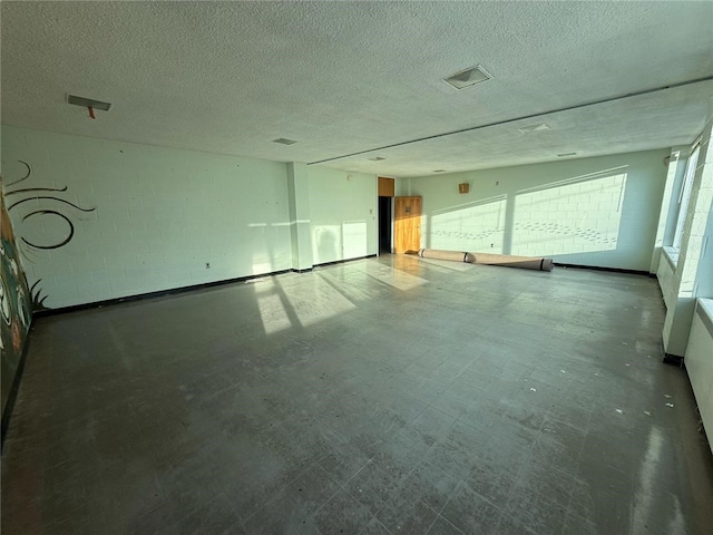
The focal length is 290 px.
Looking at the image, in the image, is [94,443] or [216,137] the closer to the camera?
[94,443]

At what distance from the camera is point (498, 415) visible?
2.03 metres

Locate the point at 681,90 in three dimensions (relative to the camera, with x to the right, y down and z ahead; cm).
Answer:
(300, -163, 270)

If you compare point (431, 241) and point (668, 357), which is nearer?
point (668, 357)

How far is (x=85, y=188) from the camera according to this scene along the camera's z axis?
13.9 feet

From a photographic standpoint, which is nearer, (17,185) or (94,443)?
(94,443)

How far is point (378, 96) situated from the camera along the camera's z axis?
2793mm

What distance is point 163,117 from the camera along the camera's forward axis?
10.8 feet

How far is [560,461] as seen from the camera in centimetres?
164

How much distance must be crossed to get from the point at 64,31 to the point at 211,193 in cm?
384

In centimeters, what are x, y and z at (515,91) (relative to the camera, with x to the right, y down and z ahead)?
(148, -164, 273)

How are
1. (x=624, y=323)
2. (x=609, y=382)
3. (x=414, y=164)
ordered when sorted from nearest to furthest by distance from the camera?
(x=609, y=382) → (x=624, y=323) → (x=414, y=164)

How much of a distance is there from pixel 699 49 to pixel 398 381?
3188mm

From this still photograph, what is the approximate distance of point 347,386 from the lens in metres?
2.40

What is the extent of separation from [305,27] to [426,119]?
215 cm

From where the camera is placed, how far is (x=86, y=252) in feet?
14.2

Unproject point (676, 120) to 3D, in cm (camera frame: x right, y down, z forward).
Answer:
(399, -182, 364)

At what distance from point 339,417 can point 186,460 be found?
0.93 meters

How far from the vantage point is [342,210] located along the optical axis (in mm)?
7930

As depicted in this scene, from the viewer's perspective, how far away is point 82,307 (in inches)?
172

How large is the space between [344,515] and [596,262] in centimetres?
750

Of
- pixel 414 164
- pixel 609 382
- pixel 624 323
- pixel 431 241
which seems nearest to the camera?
pixel 609 382

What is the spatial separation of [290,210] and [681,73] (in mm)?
6008
